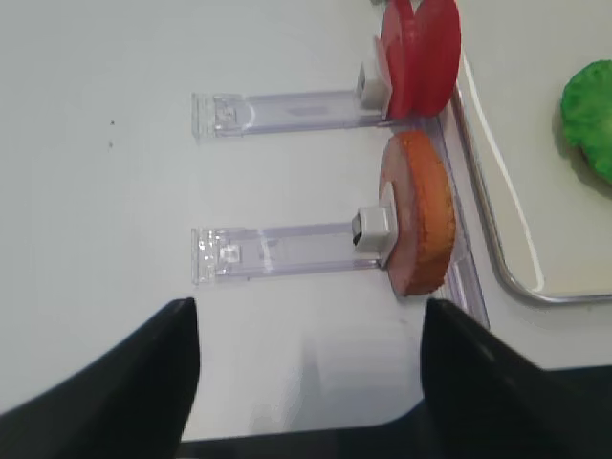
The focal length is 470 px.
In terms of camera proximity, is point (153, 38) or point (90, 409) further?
point (153, 38)

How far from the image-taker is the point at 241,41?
393 mm

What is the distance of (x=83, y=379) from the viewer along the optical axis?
0.079m

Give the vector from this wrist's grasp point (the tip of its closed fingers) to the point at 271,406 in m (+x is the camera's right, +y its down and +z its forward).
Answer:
(-0.022, 0.089, 0.156)

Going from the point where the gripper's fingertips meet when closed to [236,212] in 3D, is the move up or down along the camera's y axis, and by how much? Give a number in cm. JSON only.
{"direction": "up", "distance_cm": 2.5}

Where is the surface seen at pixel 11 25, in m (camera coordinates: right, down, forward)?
(-0.249, -0.154, 0.397)

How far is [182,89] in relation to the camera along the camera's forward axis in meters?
0.371

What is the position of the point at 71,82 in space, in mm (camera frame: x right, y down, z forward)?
(-186, -99, 373)

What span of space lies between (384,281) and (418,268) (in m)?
0.073

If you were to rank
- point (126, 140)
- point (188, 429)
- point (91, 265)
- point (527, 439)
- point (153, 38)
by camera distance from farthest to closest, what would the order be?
point (153, 38), point (126, 140), point (91, 265), point (188, 429), point (527, 439)

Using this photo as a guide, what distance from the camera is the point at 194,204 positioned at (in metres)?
0.330

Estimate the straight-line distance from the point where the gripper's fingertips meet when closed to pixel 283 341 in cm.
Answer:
18.1

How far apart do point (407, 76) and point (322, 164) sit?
8.8 centimetres

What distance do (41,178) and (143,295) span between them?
0.120 metres

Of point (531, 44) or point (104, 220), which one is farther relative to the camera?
point (531, 44)

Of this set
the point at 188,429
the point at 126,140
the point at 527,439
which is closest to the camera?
the point at 527,439

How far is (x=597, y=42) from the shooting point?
39.5 cm

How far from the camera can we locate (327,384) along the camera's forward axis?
0.283 m

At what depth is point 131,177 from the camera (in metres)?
0.339

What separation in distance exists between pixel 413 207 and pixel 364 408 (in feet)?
0.415

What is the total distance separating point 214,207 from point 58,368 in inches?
5.36

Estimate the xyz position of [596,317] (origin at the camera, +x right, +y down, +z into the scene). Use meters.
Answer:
(0.185, 0.071, 0.303)

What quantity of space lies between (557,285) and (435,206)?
14.2cm

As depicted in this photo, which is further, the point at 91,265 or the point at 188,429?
the point at 91,265

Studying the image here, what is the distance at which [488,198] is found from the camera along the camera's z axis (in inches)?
13.11

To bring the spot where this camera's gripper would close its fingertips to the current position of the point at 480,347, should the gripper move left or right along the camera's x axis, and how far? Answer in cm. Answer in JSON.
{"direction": "right", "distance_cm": 3.2}

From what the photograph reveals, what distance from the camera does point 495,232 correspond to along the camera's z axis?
12.73 inches
